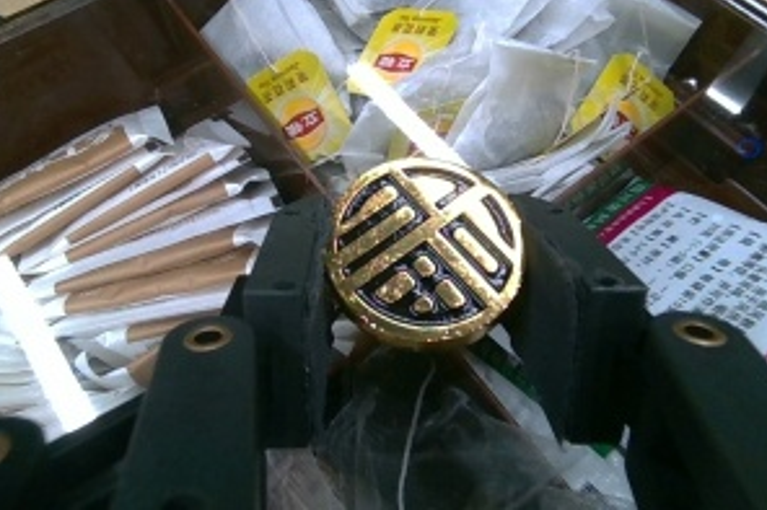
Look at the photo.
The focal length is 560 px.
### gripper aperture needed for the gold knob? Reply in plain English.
Side to side, the width of the gold knob is about 2.9cm.

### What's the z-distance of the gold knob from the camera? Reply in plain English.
From where the picture was taken, the gold knob is about 8.7cm away.

